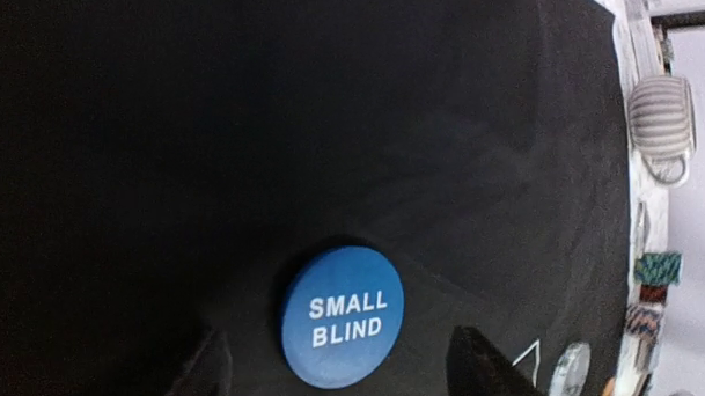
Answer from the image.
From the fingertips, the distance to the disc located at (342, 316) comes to 0.02 metres.
